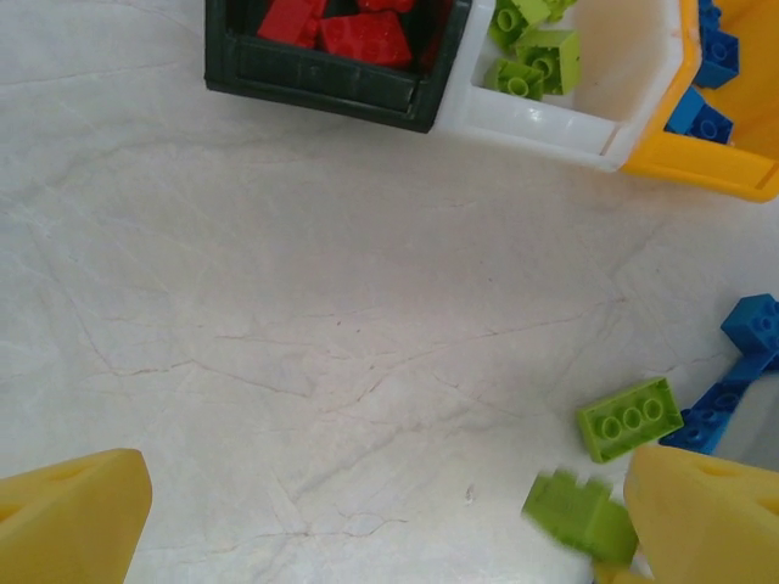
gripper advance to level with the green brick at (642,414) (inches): 6.0
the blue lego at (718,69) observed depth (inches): 13.1
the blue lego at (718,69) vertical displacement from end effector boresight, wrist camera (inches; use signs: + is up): +2.7
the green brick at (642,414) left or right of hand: right
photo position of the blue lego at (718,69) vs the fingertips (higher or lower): higher
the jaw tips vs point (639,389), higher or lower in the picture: lower
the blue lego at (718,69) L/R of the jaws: right
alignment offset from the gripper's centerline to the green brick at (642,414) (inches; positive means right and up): [+6.1, -4.6]
